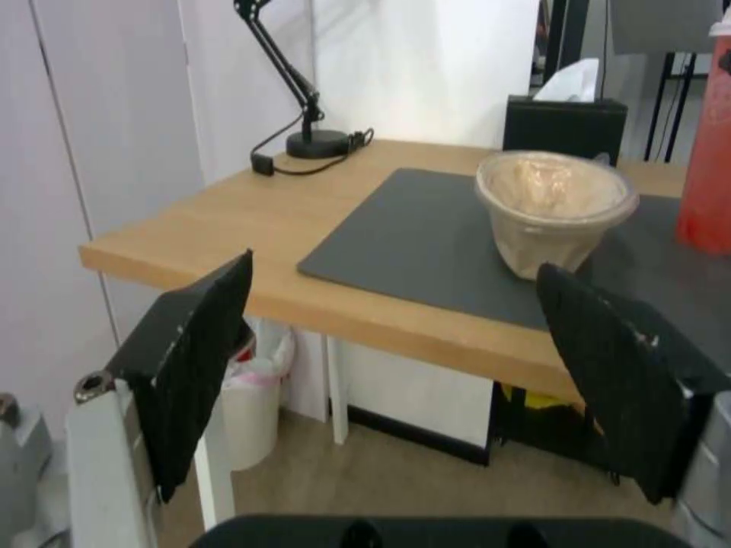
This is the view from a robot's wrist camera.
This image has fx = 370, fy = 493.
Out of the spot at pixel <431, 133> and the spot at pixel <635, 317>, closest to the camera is the spot at pixel <635, 317>.
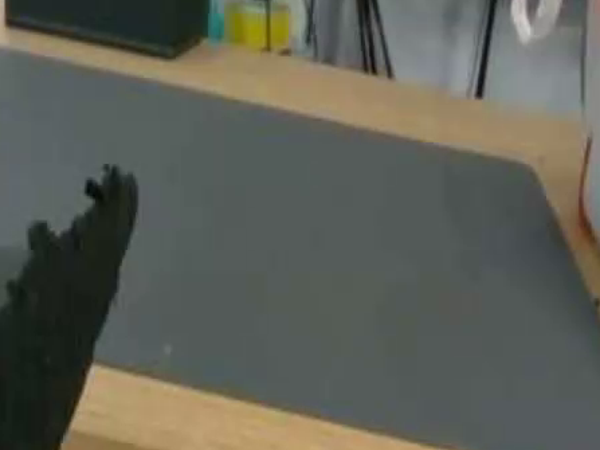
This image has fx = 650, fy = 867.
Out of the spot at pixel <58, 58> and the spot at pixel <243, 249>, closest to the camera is the spot at pixel <243, 249>.
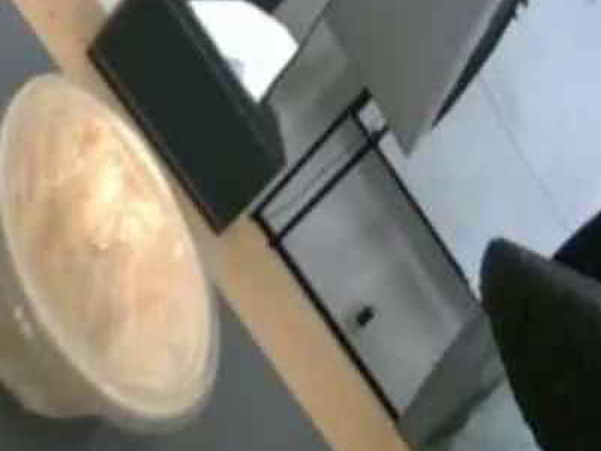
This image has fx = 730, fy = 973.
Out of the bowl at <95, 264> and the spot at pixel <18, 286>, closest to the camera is the spot at pixel <18, 286>.
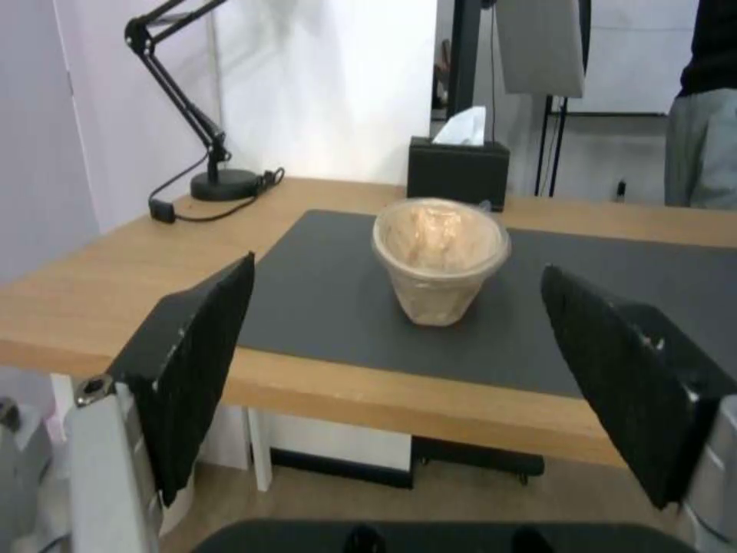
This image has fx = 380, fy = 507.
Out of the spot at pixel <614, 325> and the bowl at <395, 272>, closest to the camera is the spot at pixel <614, 325>.
